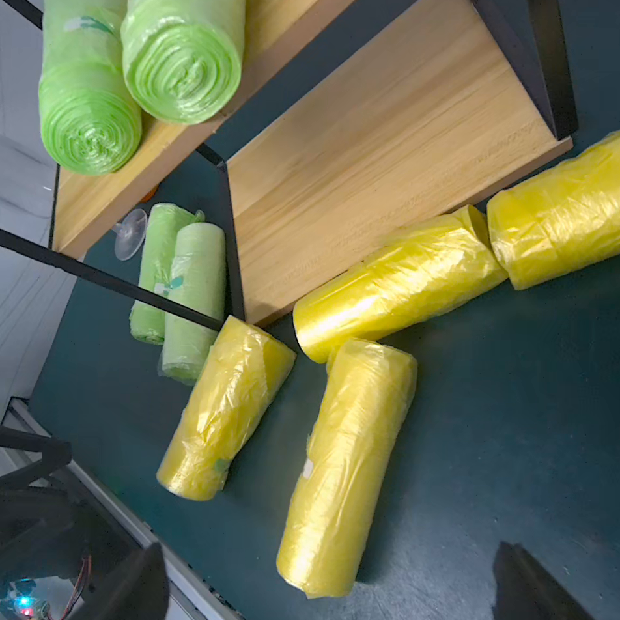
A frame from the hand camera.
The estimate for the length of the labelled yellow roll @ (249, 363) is 13.9 cm.
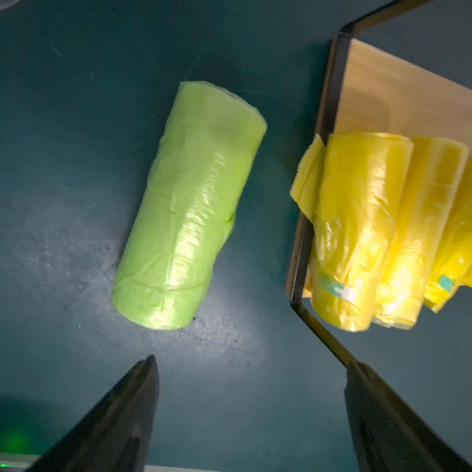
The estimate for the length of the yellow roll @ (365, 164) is 12.5 cm.
